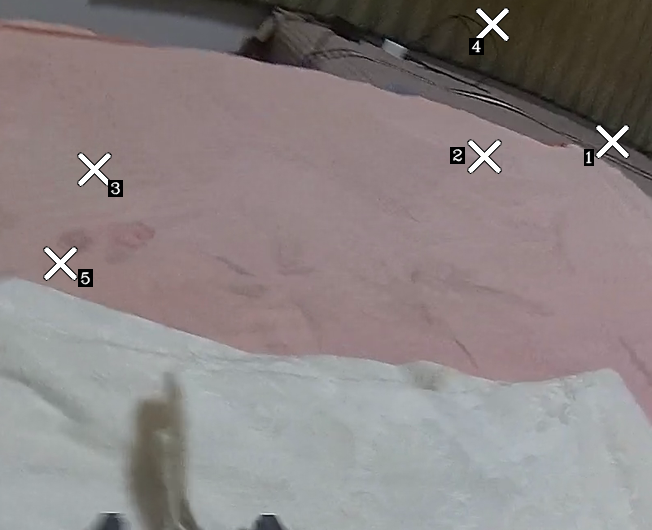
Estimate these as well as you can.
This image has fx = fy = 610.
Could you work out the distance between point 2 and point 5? About 50.9 centimeters
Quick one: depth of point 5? About 25.6 centimeters
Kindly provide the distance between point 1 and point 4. About 67.6 centimeters
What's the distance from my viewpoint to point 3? About 33.8 centimeters
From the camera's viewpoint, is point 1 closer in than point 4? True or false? False
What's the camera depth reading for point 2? About 64.9 centimeters
